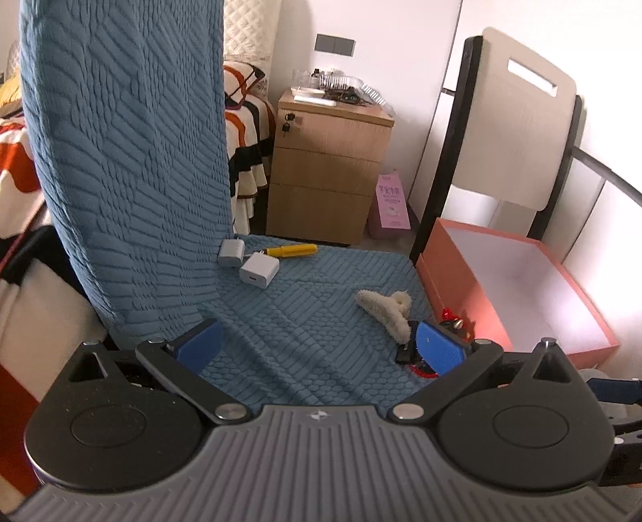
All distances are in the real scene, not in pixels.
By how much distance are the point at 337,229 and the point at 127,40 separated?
1101 millimetres

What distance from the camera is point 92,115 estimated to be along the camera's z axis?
0.153 meters

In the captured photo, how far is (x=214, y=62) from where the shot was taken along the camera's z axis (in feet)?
1.196

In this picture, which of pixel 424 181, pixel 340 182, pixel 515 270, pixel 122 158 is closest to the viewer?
pixel 122 158

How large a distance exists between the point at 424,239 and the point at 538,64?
18.35 inches

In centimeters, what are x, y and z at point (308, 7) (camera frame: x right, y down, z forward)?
(-6.3, -110.7, 103.2)

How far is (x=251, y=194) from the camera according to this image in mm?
847

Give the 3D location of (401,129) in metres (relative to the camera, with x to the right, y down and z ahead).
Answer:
(0.402, -0.620, 1.411)

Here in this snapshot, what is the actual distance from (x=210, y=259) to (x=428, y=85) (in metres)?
1.357

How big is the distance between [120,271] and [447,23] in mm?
1629

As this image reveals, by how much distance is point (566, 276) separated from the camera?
18.74 inches

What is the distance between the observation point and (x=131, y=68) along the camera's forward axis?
0.600 feet

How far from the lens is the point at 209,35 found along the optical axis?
1.079 ft

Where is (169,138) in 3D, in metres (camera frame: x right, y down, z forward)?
(-0.171, -0.127, 0.290)

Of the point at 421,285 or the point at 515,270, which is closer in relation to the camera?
the point at 421,285

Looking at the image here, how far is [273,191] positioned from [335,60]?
2.318 ft

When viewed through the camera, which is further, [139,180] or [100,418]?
[139,180]

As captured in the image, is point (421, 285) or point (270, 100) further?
point (270, 100)

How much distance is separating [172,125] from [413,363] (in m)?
0.438

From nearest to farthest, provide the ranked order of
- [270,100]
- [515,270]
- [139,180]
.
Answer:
1. [139,180]
2. [515,270]
3. [270,100]

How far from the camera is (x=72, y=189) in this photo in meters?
0.150

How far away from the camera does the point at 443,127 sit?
1.267 m

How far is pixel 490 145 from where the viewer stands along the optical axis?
0.498m
